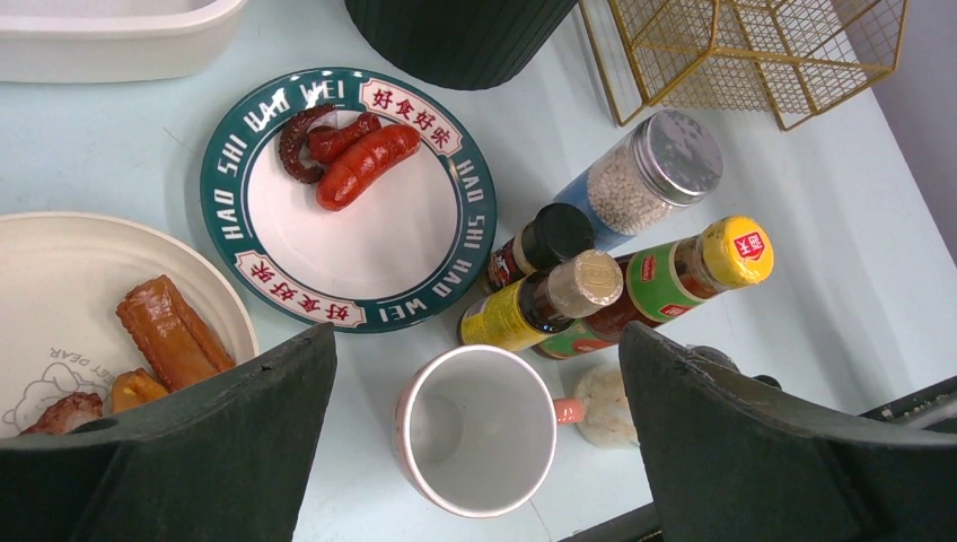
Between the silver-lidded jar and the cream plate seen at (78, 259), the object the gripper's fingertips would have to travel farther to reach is the cream plate.
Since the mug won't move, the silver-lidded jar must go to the left in the image to meet it.
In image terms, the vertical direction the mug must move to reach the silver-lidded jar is up.
